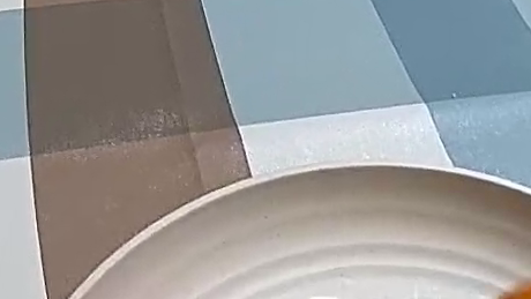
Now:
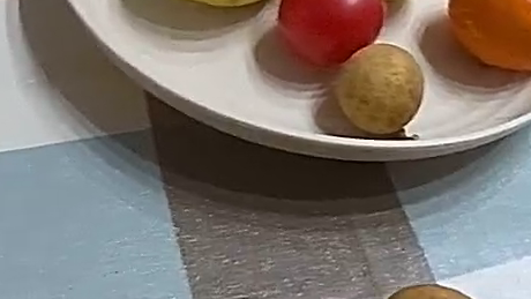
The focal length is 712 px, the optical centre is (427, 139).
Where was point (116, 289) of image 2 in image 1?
out of view
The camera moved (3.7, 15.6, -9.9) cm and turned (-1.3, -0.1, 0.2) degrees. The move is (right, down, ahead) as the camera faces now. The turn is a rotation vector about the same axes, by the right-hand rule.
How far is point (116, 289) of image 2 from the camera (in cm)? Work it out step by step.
Match in image 1: out of view, so can't triangulate
Depth ≈ 16.1 cm
